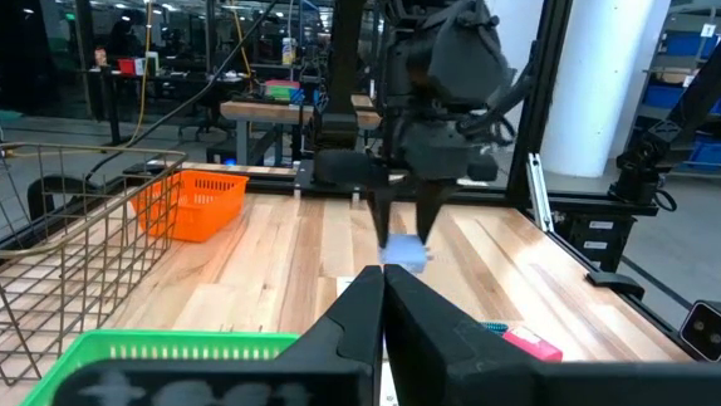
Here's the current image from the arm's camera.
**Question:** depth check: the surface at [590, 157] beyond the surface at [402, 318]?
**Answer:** Yes.

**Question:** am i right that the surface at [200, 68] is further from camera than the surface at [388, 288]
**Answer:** Yes.

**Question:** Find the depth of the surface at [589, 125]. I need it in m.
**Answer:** 3.86

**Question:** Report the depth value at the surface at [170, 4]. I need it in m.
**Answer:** 3.73

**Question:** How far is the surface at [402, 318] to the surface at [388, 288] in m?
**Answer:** 0.01

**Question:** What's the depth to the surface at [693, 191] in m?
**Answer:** 4.49

